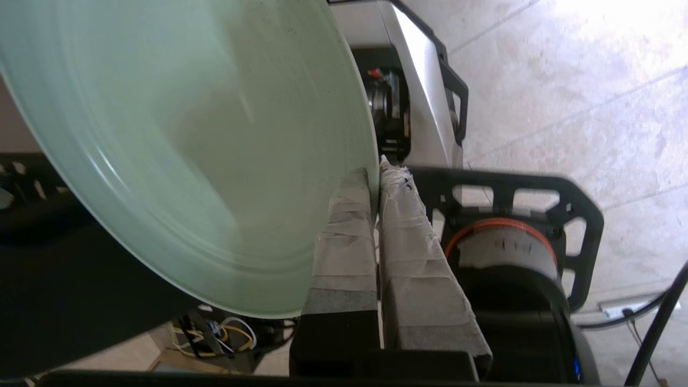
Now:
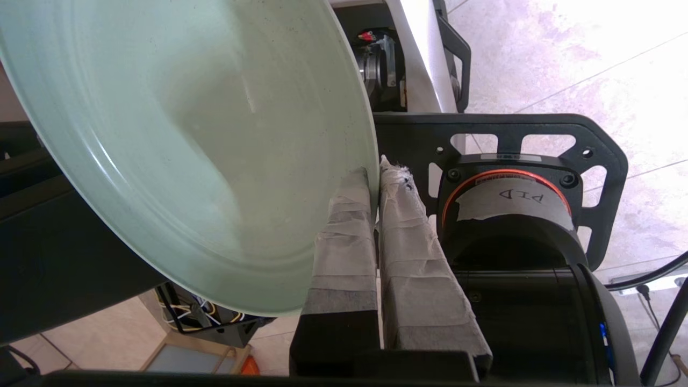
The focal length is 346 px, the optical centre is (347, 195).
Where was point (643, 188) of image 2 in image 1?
[625, 217]
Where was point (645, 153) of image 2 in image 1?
[625, 185]
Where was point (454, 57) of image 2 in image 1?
[453, 93]
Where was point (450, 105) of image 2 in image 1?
[450, 137]
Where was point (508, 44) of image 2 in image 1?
[501, 84]
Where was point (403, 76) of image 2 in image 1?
[408, 110]
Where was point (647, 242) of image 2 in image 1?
[631, 268]
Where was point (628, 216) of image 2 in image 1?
[612, 243]
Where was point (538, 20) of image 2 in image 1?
[527, 64]
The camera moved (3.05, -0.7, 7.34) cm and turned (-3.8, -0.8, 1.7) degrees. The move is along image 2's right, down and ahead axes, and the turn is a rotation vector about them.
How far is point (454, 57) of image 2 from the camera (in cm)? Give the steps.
Same point in image 1: (453, 93)
Lens distortion: small
With the camera's turn undone = (453, 93) rotated by (3.8, 0.8, -1.7) degrees = (457, 64)
Disparity in y = 64 − 57 = 7 px, too small to triangulate
Depth by eye ≈ 74.8 cm
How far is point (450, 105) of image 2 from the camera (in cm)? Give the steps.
Same point in image 1: (450, 137)
Lens distortion: small
With the camera's turn undone = (450, 137) rotated by (3.8, 0.8, -1.7) degrees = (455, 110)
Disparity in x = 455 − 450 = 5 px, too small to triangulate
Depth by eye ≈ 78.1 cm
